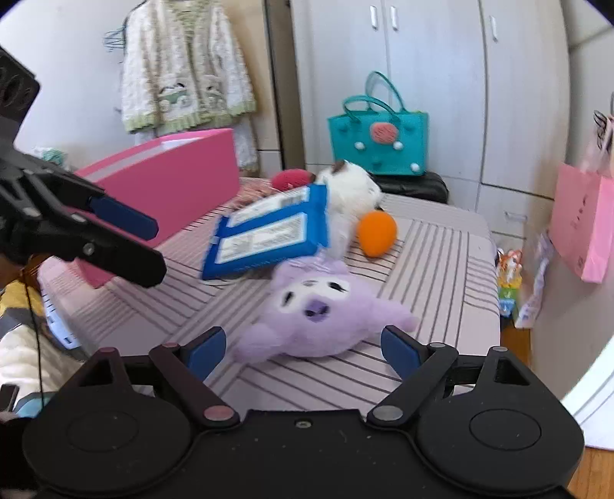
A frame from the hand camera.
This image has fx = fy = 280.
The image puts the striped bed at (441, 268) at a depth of 25.5 cm.
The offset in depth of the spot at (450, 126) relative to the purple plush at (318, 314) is 65.3 cm.
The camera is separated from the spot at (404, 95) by 83.3 cm.
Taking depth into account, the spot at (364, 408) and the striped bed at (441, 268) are 16.5 cm apart.
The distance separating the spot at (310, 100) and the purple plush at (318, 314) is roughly 105.4 cm.
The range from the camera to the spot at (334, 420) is 5.6 cm.
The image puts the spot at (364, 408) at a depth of 15.0 cm.
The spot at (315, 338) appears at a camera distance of 16.9 cm.
